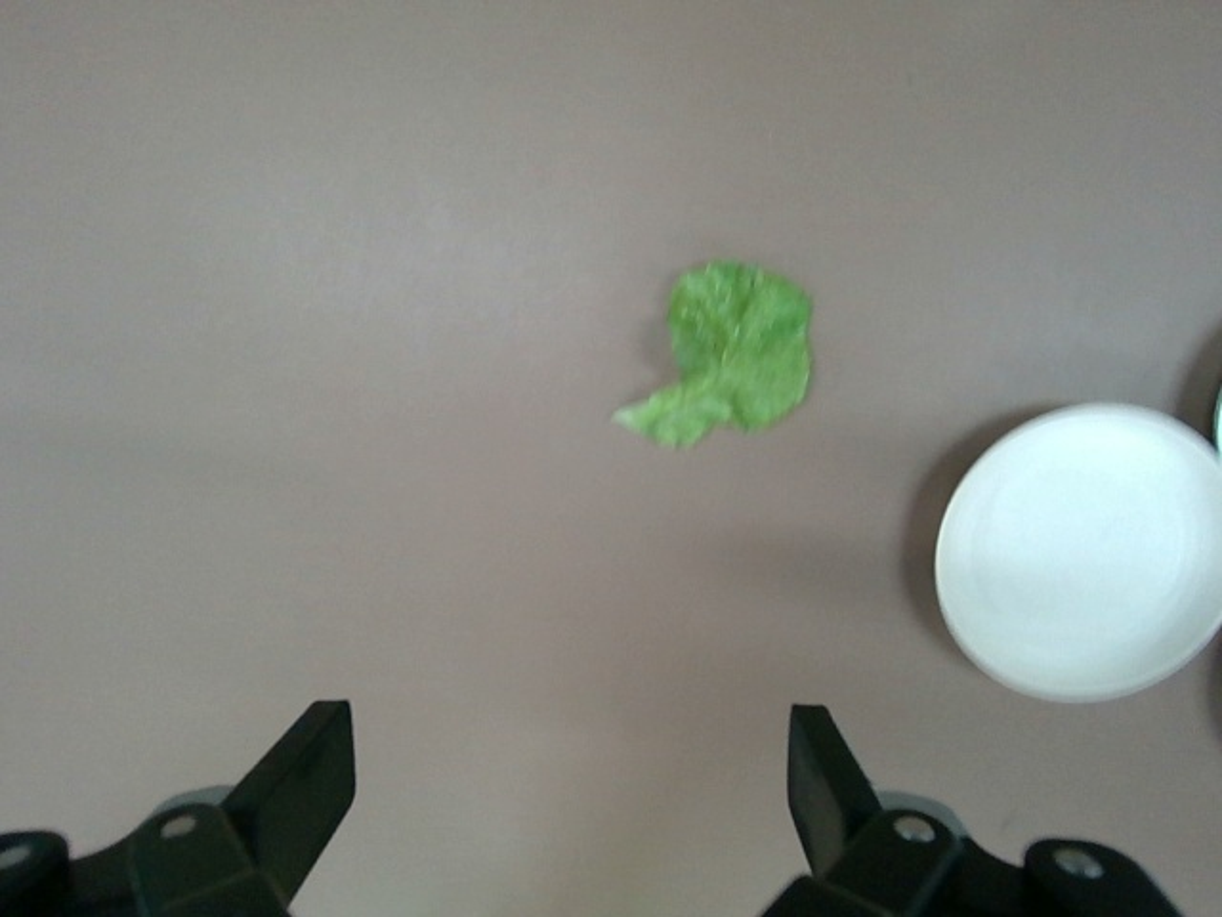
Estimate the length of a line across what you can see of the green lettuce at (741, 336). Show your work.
Actual span ≈ 14.3 cm
Edge pixels: (691, 443), (771, 274)
Span in the image = √((771 − 691)² + (443 − 274)²) = 187 px
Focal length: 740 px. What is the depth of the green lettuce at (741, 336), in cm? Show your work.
Depth = focal length × actual span / span in the image = 740 × 14.3 / 187 = 56.6 cm
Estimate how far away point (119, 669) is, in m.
0.657
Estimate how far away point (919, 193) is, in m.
0.550
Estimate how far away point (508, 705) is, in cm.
63.8
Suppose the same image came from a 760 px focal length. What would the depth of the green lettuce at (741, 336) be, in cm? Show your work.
Depth = focal length × actual span / span in the image = 760 × 14.3 / 187 = 58.1 cm
